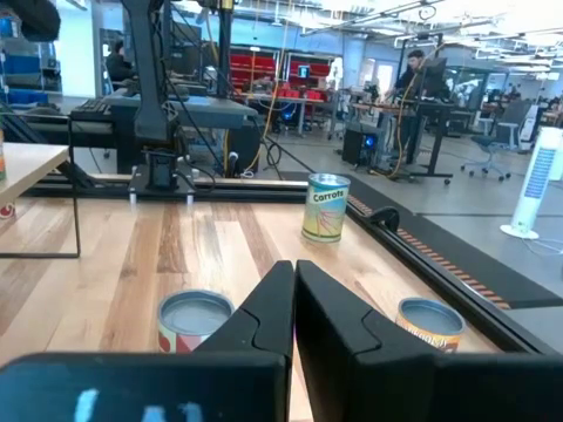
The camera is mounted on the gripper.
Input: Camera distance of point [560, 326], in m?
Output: 2.207m
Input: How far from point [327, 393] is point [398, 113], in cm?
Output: 530.3cm
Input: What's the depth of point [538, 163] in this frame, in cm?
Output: 351.4cm
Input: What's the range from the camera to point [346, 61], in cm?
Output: 501.8cm
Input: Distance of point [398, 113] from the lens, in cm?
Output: 500.4cm
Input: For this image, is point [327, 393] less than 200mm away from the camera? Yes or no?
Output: Yes
